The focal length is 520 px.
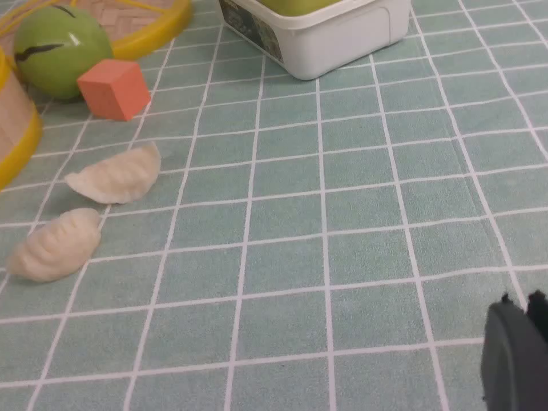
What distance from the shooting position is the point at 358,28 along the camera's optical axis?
0.443 m

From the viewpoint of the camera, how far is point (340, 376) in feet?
0.813

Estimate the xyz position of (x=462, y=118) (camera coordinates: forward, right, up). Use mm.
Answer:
(382, 142, 66)

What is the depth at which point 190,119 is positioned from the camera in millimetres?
443

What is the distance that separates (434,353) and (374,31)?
307 mm

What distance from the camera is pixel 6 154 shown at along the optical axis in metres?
0.412

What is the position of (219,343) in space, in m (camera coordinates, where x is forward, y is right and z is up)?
(0.275, -0.029, -0.073)

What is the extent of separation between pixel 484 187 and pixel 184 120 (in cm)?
24.8

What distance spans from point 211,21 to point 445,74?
27.4cm

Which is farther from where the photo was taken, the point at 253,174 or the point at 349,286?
the point at 253,174

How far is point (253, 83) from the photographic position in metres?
0.471

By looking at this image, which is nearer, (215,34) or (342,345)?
(342,345)

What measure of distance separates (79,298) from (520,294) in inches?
9.87

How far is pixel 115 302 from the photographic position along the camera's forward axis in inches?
12.22

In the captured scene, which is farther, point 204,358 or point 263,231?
point 263,231

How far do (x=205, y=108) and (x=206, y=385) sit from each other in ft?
0.852

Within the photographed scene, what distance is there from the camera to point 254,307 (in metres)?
0.289

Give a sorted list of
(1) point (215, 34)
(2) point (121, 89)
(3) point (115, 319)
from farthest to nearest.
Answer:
(1) point (215, 34), (2) point (121, 89), (3) point (115, 319)

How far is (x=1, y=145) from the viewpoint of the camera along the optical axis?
40.7 centimetres

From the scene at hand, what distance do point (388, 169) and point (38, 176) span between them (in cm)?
26.7

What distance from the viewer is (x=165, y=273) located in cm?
32.0

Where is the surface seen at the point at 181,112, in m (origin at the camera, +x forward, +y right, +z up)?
(0.453, -0.079, 0.079)

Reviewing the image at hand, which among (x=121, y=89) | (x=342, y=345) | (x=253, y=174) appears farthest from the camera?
(x=121, y=89)
